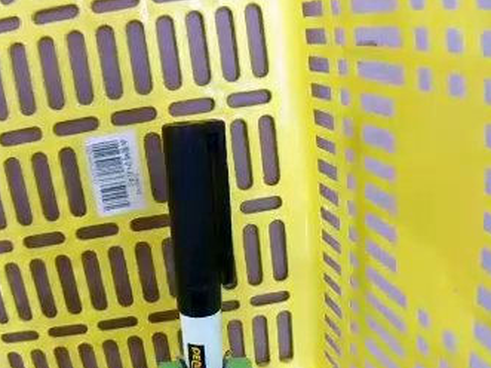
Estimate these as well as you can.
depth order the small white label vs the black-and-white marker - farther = small white label
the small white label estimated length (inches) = 1.5
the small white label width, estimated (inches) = 1.0
